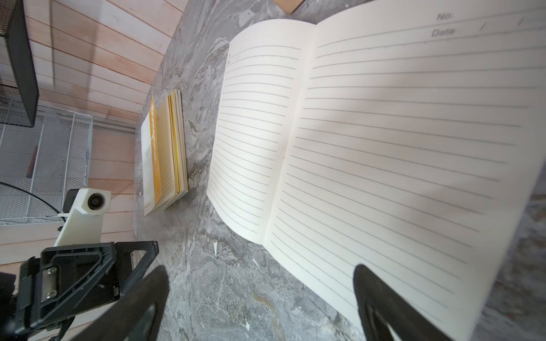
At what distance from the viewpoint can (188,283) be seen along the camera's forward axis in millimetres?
326

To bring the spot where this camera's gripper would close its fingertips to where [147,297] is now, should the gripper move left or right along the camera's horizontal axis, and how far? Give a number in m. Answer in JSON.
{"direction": "left", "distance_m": 0.047}

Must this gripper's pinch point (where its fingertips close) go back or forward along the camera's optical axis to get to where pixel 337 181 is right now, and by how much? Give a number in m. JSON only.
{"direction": "forward", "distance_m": 0.053}

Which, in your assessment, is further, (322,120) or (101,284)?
(101,284)

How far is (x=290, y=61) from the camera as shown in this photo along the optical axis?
0.603 feet

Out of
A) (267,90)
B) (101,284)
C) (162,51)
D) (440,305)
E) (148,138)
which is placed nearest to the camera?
(440,305)

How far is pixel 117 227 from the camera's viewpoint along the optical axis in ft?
2.28

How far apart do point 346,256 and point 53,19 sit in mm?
753

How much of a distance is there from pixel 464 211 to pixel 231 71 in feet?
0.81

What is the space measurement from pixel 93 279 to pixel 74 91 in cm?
73.3

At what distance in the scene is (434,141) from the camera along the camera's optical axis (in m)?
0.11

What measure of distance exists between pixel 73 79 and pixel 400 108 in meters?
0.88

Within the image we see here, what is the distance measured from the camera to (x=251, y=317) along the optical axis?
0.21m

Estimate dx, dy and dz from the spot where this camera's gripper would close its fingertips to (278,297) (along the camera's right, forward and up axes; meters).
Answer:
(0.015, 0.088, -0.065)

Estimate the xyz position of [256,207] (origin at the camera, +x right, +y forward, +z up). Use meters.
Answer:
(-0.006, 0.202, -0.039)

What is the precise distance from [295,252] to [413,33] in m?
0.17

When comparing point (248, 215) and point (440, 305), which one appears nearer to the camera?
point (440, 305)

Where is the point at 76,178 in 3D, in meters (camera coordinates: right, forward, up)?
(-0.602, 0.619, -0.030)

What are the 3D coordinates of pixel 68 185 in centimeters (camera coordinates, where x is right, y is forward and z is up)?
(-61.2, 60.0, -5.0)

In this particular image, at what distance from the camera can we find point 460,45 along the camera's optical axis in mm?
104

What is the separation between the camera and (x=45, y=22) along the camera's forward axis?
1.495 feet

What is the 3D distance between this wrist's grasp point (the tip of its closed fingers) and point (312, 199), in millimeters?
84

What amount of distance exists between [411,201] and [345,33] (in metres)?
0.13

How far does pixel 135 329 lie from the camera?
3.01 inches

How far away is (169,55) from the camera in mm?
507

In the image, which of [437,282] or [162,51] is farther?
[162,51]

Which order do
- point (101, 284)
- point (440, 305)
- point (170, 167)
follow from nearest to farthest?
point (440, 305)
point (101, 284)
point (170, 167)
